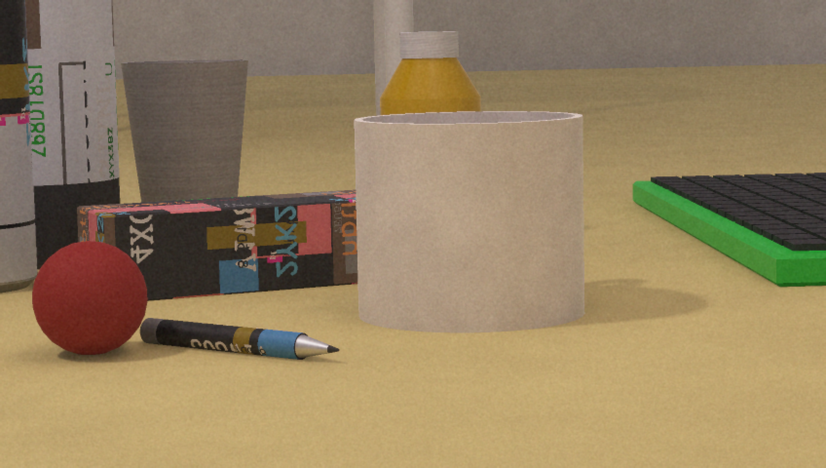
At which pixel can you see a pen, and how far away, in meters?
[233, 338], 0.636 meters

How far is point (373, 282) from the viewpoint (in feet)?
2.268

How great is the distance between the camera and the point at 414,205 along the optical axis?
67.2 cm

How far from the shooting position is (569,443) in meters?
0.495

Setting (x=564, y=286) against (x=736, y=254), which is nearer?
(x=564, y=286)

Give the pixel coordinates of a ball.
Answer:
(90, 297)

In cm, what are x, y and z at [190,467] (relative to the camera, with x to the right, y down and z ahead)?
(-5.8, 6.1, 47.7)

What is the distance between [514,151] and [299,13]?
3.337 metres

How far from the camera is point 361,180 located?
0.694 m

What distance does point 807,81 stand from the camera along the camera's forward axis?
3.032 metres

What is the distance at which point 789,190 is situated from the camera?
1008 mm

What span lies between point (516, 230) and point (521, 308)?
0.029 meters

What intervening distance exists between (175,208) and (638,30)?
3.305 meters

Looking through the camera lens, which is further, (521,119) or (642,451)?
(521,119)

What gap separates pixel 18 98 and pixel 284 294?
0.145 meters

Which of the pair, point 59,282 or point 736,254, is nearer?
point 59,282

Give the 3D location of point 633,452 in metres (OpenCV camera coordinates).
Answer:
(0.058, 0.058, 0.483)

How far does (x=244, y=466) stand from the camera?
1.564ft

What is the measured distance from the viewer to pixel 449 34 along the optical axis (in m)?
0.925
